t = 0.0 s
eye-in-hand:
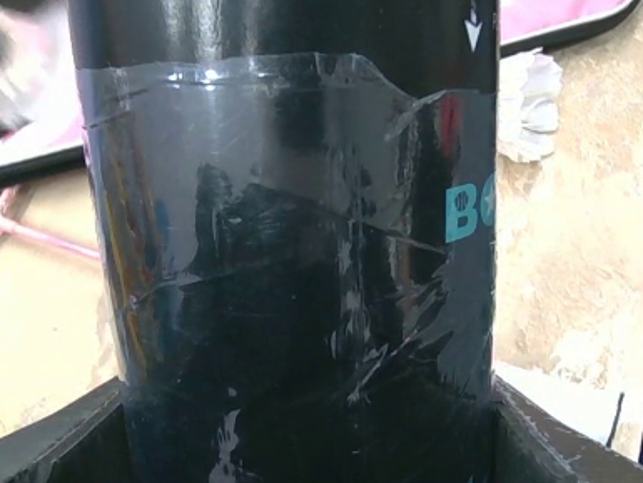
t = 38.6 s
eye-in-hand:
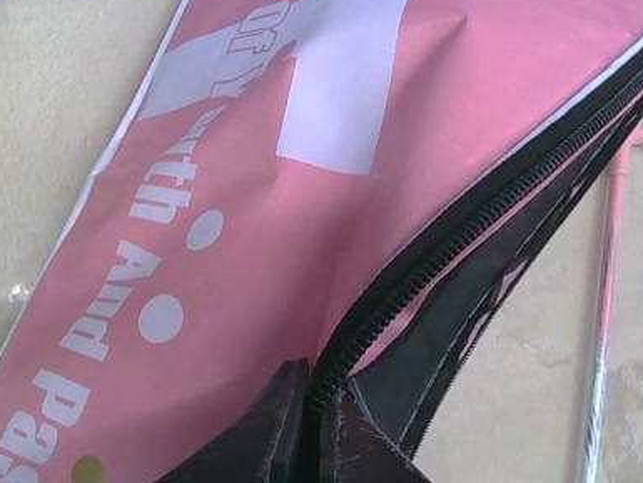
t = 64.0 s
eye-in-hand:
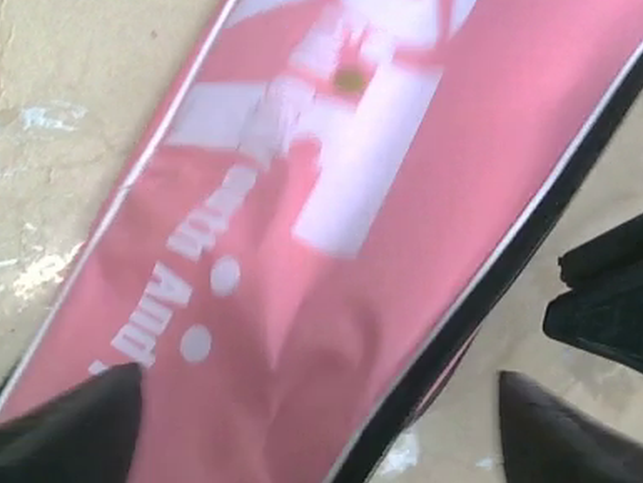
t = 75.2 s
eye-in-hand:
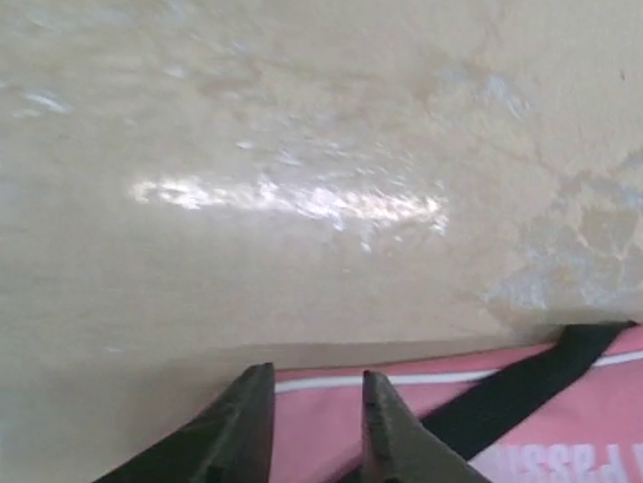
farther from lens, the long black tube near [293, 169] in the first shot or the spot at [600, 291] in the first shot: spot at [600, 291] in the first shot
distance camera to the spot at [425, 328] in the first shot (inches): 3.5
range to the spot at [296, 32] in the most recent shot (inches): 8.7
